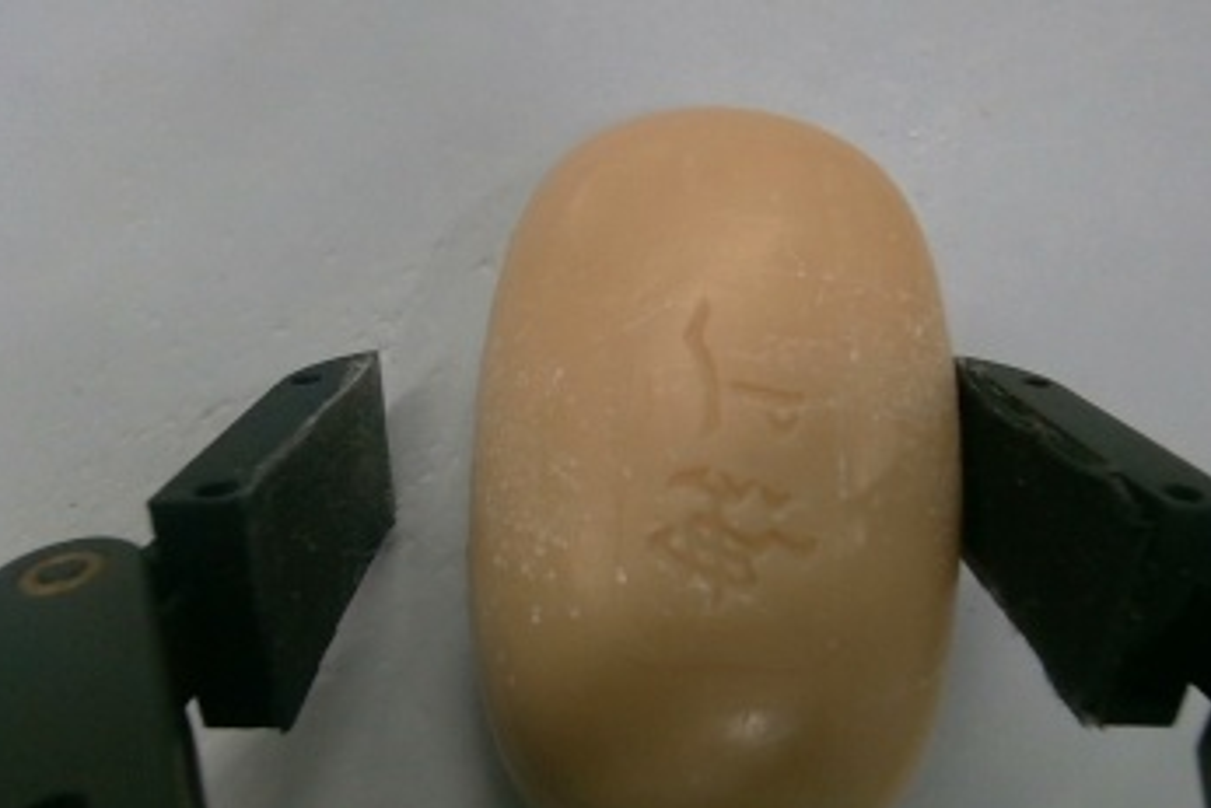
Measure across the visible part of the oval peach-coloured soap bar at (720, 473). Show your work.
Physical span ≈ 5.2 cm
Endpoints: (477, 473), (957, 473)
Apparent span = 957 − 477 = 480 px
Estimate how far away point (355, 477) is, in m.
0.087
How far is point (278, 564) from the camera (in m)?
0.072
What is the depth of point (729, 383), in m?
0.074
